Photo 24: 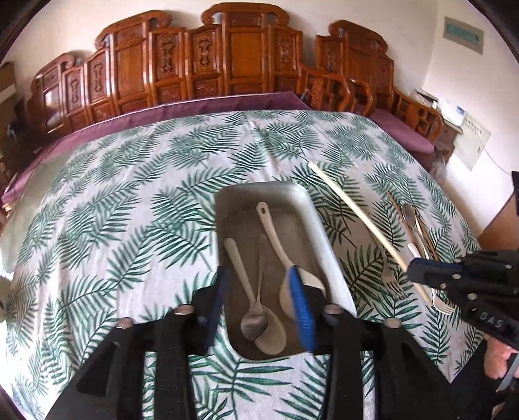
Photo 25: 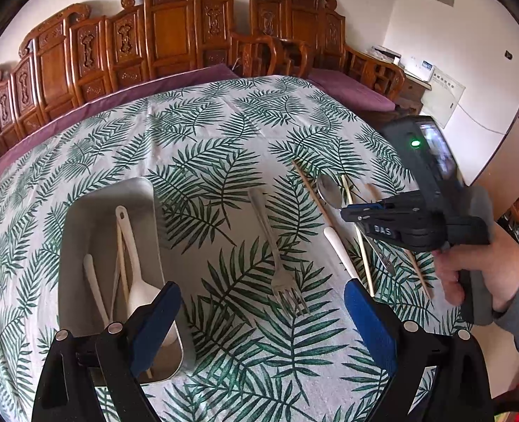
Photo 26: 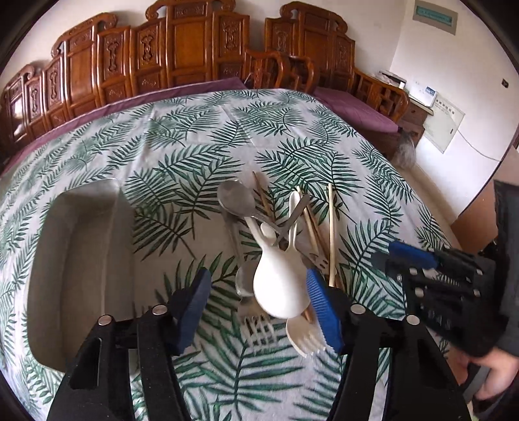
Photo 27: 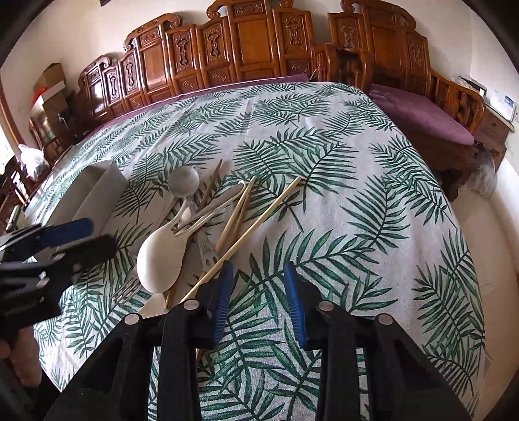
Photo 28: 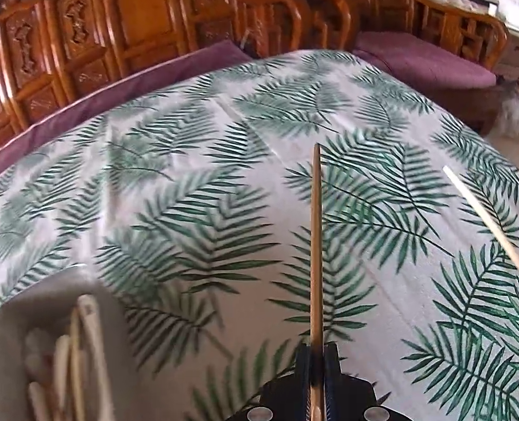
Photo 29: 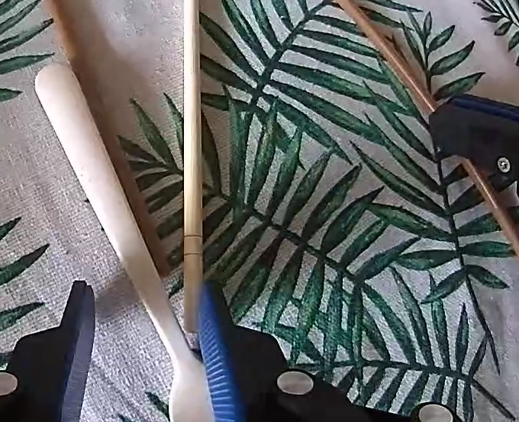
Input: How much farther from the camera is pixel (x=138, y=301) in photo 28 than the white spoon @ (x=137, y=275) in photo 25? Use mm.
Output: 56
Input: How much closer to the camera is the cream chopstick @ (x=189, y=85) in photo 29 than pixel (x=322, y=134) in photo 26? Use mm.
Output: 238
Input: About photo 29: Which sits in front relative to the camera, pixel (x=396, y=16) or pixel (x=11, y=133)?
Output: pixel (x=11, y=133)
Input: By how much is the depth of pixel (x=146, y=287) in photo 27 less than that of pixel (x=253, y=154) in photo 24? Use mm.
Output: 257
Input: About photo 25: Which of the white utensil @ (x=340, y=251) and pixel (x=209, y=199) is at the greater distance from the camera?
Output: pixel (x=209, y=199)
